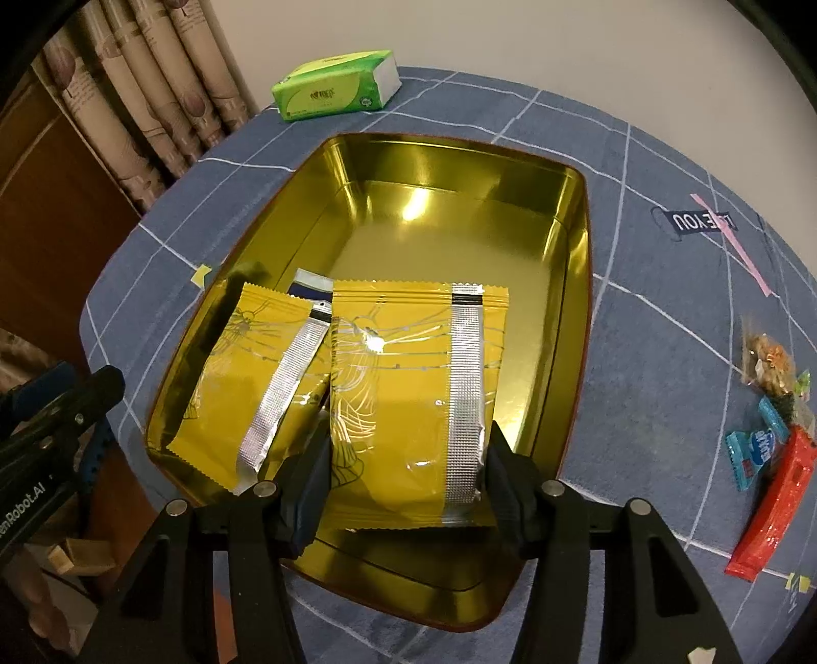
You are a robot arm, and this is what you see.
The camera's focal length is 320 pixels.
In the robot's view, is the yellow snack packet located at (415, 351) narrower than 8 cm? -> Yes
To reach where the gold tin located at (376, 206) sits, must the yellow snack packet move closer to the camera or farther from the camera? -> farther
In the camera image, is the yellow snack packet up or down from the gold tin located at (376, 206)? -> down
